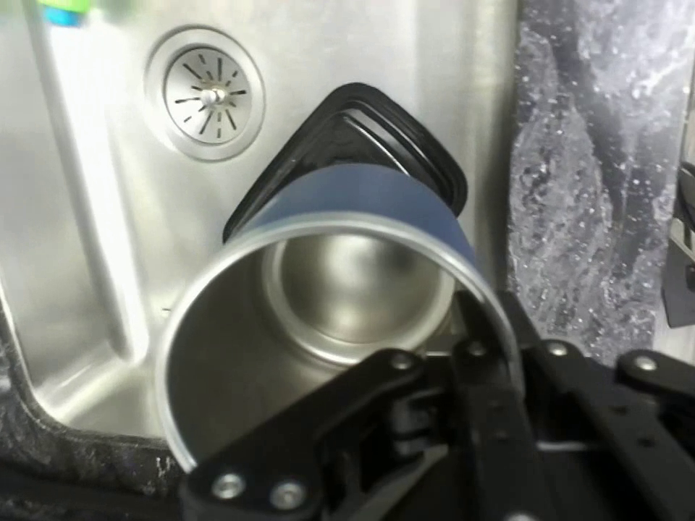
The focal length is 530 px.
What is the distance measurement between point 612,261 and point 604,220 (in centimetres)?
2.6

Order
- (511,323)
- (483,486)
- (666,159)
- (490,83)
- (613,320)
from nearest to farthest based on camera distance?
(483,486)
(511,323)
(666,159)
(613,320)
(490,83)

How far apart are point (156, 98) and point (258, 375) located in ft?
1.27

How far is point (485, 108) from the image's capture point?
0.42m

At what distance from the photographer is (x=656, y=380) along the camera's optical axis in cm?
10.9

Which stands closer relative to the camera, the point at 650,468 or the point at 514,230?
the point at 650,468

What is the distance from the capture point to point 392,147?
16.43 inches

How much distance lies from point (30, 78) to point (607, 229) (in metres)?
0.50

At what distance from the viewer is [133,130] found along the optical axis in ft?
1.70

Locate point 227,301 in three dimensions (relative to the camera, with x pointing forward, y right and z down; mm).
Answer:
(183, -40, 14)

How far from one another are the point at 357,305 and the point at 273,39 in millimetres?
311

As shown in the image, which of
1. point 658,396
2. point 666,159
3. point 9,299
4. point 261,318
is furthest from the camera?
point 9,299

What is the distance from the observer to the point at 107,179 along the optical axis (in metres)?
0.54

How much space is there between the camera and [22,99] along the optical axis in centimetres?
50.0

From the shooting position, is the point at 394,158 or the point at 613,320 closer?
the point at 613,320

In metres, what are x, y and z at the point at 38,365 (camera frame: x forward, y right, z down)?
(0.496, -0.272, 0.093)

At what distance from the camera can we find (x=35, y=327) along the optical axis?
0.49 metres

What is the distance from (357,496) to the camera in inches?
4.16

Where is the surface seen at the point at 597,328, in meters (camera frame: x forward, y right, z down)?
(0.312, 0.153, 0.041)

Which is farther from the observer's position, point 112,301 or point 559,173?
point 112,301

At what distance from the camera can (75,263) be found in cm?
54.9

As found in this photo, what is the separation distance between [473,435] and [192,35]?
469mm

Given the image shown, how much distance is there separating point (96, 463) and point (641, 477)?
1.631 feet
